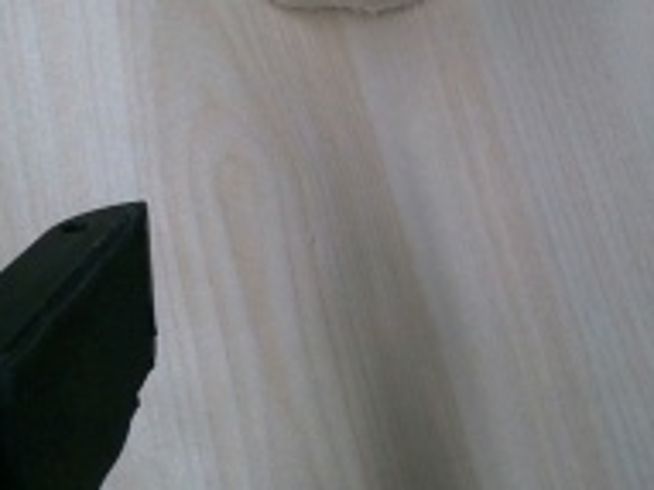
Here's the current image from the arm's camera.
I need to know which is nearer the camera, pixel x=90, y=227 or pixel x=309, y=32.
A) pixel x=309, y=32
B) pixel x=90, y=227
B)
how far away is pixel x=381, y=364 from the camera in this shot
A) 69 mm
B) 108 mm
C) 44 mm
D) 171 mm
D)
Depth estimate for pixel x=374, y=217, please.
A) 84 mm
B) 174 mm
B)
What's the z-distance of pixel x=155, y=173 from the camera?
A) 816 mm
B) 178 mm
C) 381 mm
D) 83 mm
B)
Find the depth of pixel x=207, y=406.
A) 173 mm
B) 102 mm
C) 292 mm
A)
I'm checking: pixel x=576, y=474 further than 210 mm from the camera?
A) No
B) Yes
A)
